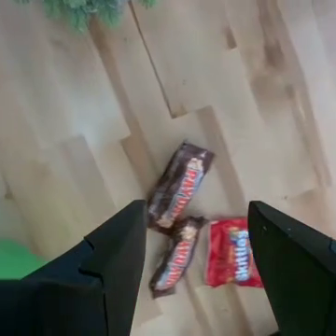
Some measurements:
[request] how far up or down should you move the gripper, in its own frame, to line up on the red packet near (231,254)?
[reply] down: 14.9 centimetres
[request] The red packet near (231,254), left or right of the fingertips, and how much?
[reply] right: 4.9 centimetres
[request] Camera-to-red packet near (231,254) range?
[reply] about 32.8 centimetres
